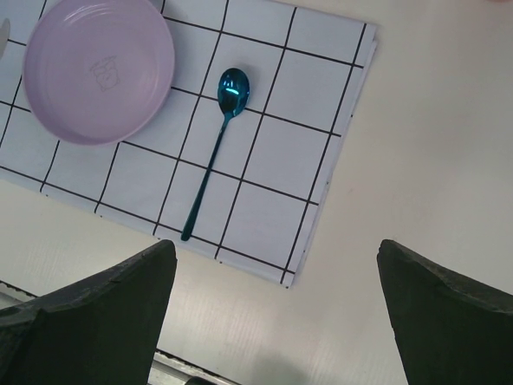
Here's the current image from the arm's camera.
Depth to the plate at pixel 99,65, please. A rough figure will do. 43 cm
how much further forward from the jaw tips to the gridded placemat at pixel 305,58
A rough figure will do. 30 cm
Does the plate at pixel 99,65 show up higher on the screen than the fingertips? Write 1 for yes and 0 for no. 1
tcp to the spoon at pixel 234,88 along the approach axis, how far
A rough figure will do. 26 cm
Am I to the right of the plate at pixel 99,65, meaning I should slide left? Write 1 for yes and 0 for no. 1
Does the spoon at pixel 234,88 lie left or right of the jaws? left
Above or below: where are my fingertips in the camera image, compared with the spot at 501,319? above
